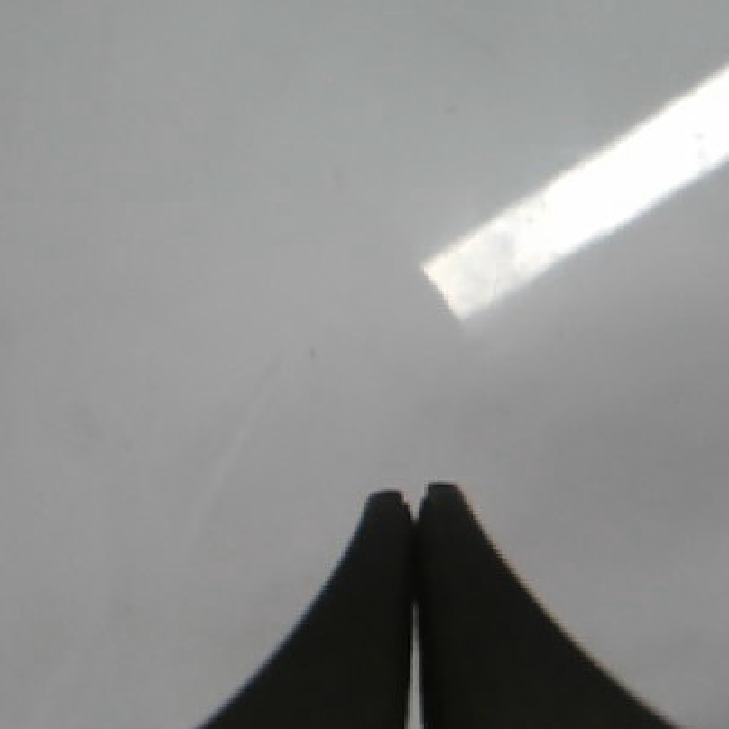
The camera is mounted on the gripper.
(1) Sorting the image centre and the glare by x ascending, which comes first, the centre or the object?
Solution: the centre
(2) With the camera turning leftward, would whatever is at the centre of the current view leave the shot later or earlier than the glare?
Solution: later
